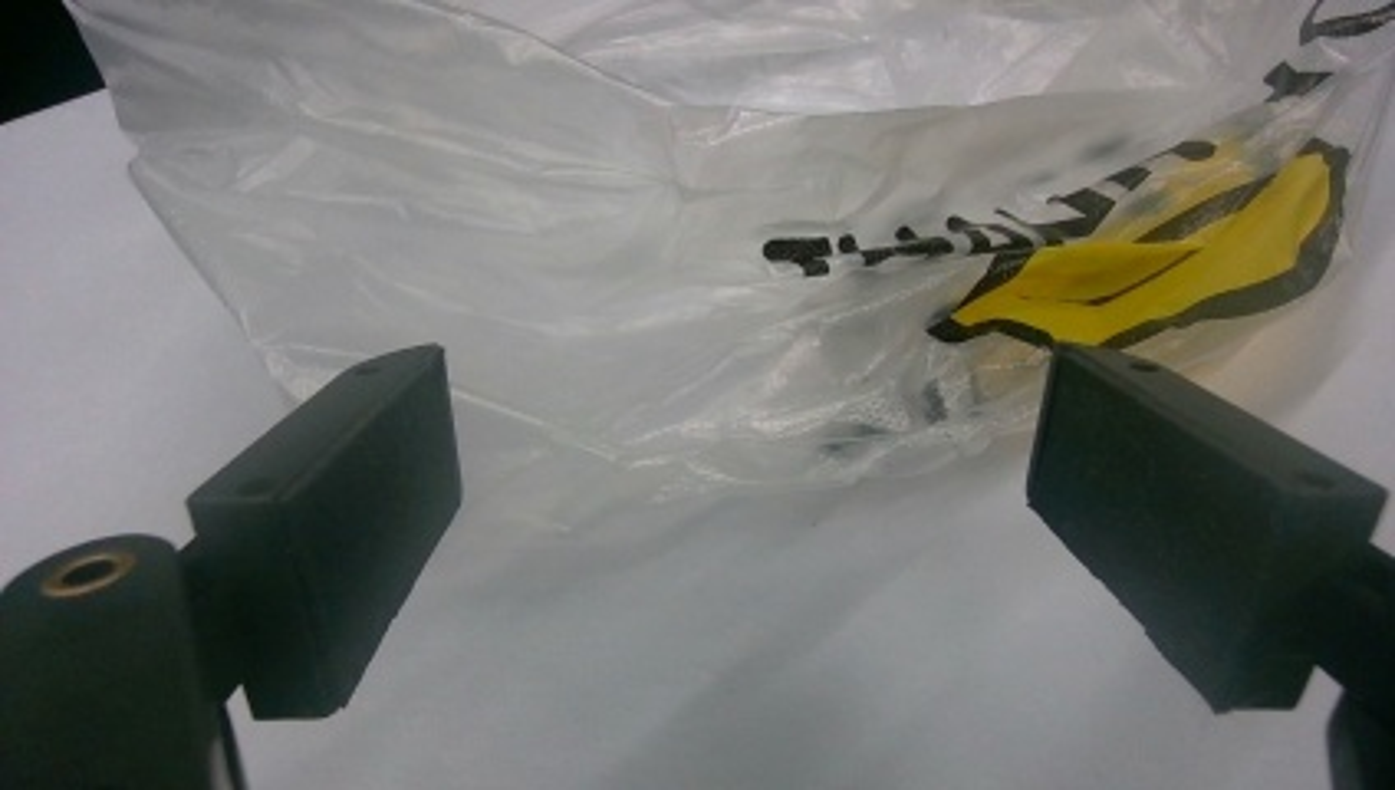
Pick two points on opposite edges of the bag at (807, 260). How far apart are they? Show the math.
True size ≈ 24.0 cm
Opposite edges: (192, 260), (1350, 260)
Size in the image = 1350 - 192 = 1158 px
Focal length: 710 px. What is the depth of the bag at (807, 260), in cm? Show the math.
Distance = focal length · true size / size in the image = 710 · 24.0 / 1158 = 14.7 cm
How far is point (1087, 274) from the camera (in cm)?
15.4
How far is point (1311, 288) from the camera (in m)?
0.14
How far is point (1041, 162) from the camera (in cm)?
17.6
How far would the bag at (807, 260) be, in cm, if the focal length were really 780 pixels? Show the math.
Distance = focal length · true size / size in the image = 780 · 24.0 / 1158 = 16.2 cm
